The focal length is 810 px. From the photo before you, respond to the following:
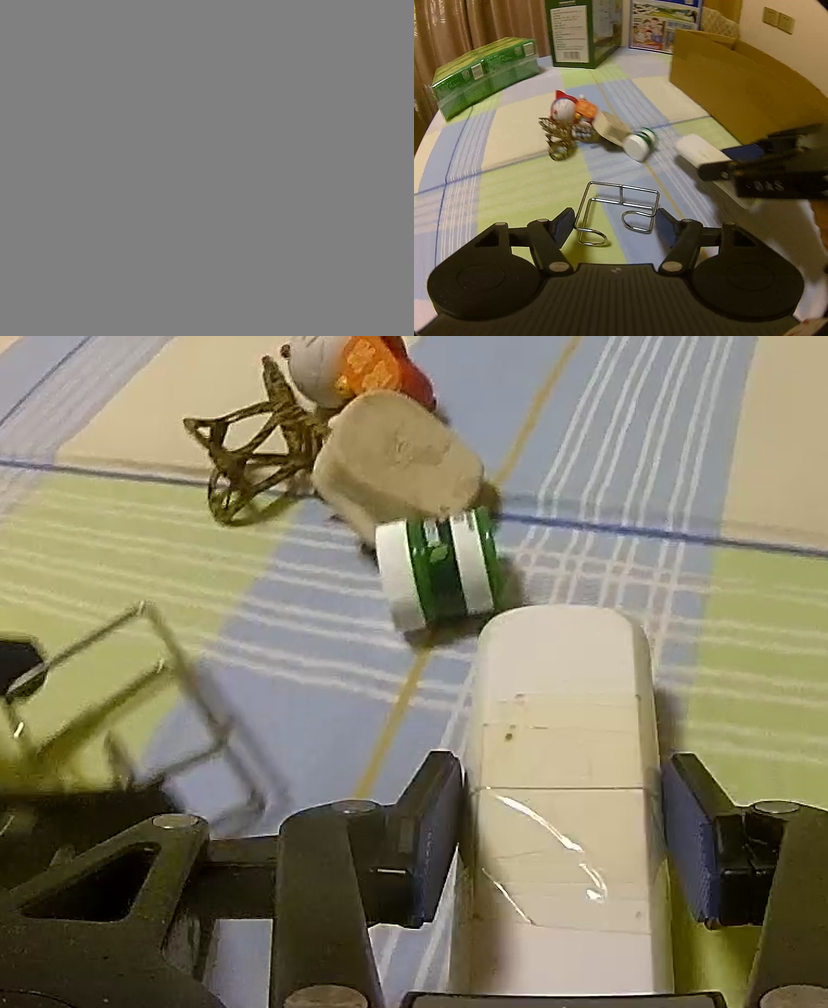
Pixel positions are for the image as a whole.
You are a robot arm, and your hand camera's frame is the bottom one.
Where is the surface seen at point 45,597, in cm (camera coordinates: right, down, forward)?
(-14.1, -2.4, 28.6)

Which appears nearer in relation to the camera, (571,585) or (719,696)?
(719,696)

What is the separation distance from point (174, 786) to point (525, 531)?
133mm

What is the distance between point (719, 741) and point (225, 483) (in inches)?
8.02

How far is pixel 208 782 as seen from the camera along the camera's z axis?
0.727 feet

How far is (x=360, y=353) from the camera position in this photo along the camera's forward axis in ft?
0.89

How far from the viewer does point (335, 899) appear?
0.259 feet

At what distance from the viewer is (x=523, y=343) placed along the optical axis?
12.73 inches

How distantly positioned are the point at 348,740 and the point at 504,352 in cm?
19.0

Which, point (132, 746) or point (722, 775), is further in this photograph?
point (132, 746)

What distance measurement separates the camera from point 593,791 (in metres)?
0.14

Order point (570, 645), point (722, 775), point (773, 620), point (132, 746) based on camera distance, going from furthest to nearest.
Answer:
point (132, 746) → point (773, 620) → point (722, 775) → point (570, 645)

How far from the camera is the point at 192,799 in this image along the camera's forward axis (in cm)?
21.9

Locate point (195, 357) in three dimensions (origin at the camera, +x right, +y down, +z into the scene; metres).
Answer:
(-0.113, -0.151, 0.374)

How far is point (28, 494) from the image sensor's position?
1.092 ft

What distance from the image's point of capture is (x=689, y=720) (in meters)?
0.20

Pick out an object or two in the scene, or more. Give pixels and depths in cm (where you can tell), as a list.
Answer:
- beige block [398,468]: 23.9 cm
- white rectangular box [565,761]: 14.1 cm
- Doraemon toy [349,349]: 27.6 cm
- brown wire ornament [250,462]
- green-and-white bottle [441,572]: 21.8 cm

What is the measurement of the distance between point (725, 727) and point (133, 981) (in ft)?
0.55
